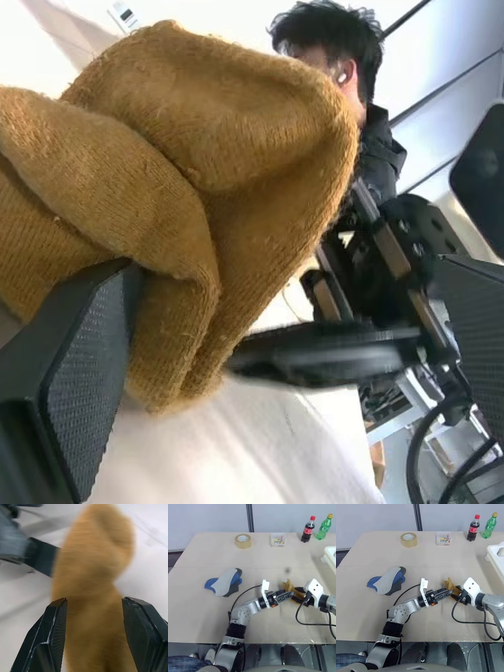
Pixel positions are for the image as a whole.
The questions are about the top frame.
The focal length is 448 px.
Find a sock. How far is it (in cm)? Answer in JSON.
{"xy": [171, 156], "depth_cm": 9.7}
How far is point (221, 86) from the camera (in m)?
0.10
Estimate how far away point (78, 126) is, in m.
0.09
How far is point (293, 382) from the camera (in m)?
0.12
